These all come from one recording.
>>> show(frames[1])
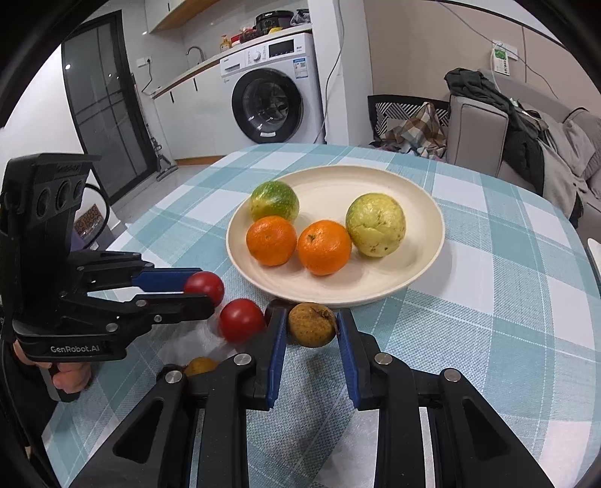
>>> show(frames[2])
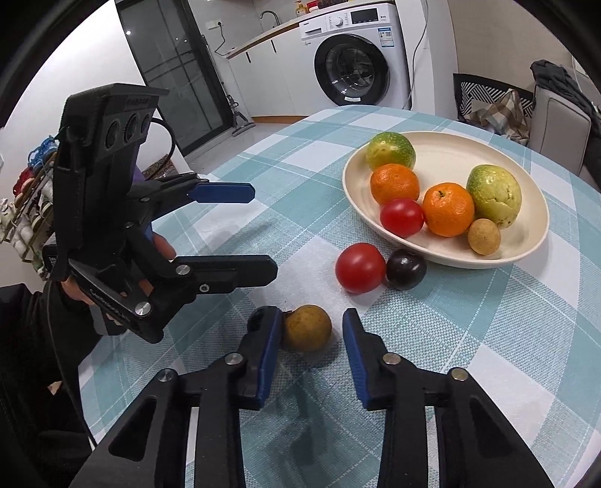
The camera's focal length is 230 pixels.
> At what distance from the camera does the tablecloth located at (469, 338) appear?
Roughly 10.9 cm
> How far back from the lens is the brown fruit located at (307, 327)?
Roughly 11.6 cm
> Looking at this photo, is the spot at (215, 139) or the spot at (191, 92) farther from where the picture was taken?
The spot at (215, 139)
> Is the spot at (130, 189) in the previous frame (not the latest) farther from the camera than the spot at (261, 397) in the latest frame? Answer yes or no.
Yes
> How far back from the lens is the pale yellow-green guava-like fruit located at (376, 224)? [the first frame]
Roughly 15.5 cm
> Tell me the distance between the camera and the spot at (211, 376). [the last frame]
Roughly 6.6 cm
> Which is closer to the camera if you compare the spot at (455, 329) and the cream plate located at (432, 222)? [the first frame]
The spot at (455, 329)
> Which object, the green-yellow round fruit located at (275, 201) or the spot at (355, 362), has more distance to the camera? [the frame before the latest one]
The green-yellow round fruit located at (275, 201)
